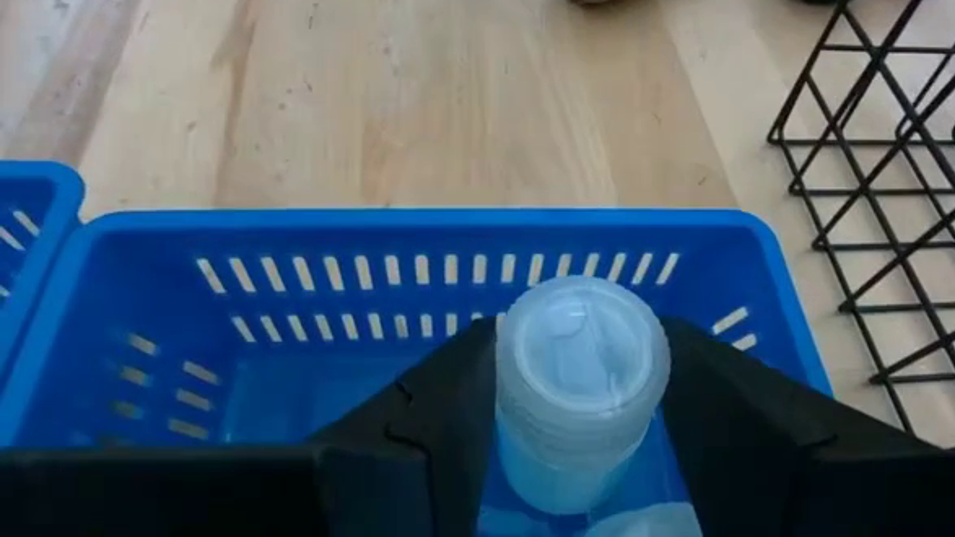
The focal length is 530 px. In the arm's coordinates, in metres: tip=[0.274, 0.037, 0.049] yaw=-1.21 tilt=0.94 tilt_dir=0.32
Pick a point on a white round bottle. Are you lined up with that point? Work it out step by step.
White round bottle: at (581, 368)
Where the gripper would land if lowered straight down: (573, 336)
Offset right in the picture ≈ 0.000 m
Offset up in the picture ≈ -0.011 m
Picture right, in the arm's axes = (cos(yaw), sin(yaw)) = (cos(-1.21), sin(-1.21)) = (0.353, -0.936)
Picture up, in the arm's axes = (-sin(yaw), cos(yaw)) = (0.936, 0.353)
Move = offset right · picture right + offset up · picture up = 0.000 · (0.353, -0.936) + (-0.011) · (0.936, 0.353) = (-0.010, -0.004) m
New position = tip + move = (0.274, 0.037) + (-0.010, -0.004) = (0.264, 0.033) m
Length of the move = √((-0.010)² + (-0.004)²) = 0.011 m
Lined up (within 0.02 m)? 0.011 < 0.02, so yes
